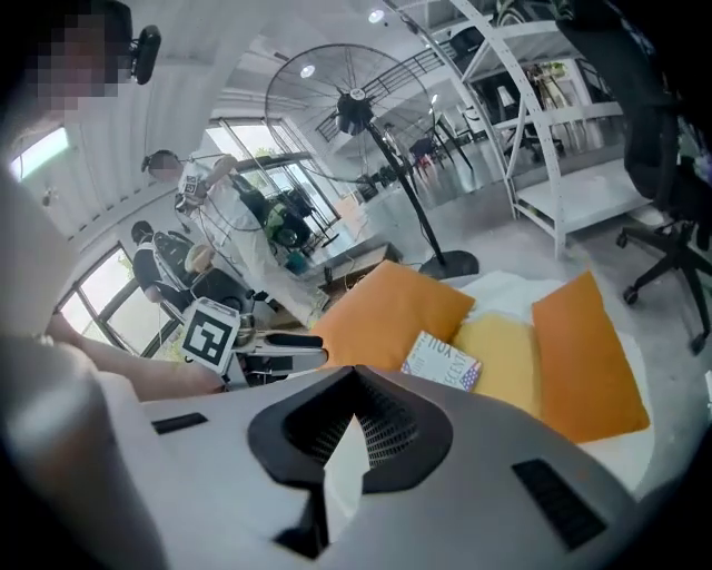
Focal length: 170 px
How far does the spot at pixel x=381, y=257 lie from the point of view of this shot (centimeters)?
131.0 cm

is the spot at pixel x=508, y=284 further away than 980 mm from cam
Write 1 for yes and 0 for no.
0

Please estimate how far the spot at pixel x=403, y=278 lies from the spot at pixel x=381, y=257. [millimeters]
740 mm

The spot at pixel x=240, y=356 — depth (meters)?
0.180 m

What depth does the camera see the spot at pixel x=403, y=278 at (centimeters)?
59.4 cm

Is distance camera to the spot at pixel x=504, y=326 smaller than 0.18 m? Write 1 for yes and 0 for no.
0

